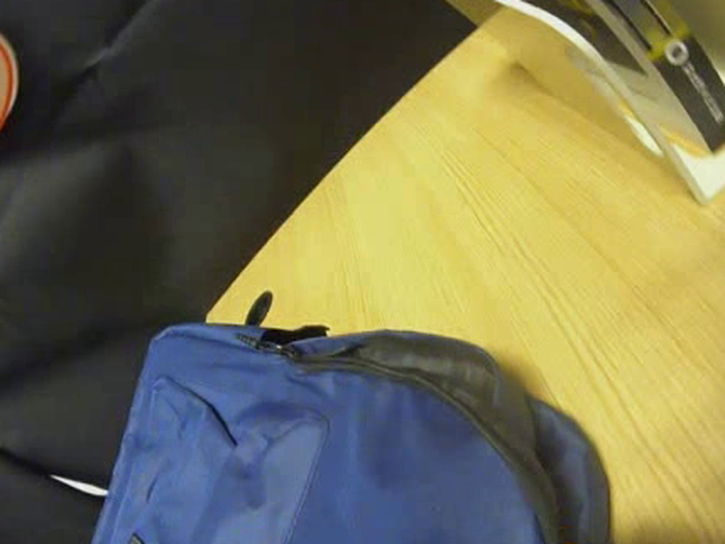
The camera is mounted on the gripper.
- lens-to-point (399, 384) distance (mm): 239
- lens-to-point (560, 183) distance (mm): 340
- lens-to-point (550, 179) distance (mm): 350
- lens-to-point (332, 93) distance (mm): 602
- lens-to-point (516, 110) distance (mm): 432
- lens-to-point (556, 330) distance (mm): 276
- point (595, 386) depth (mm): 235
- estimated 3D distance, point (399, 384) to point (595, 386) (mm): 95
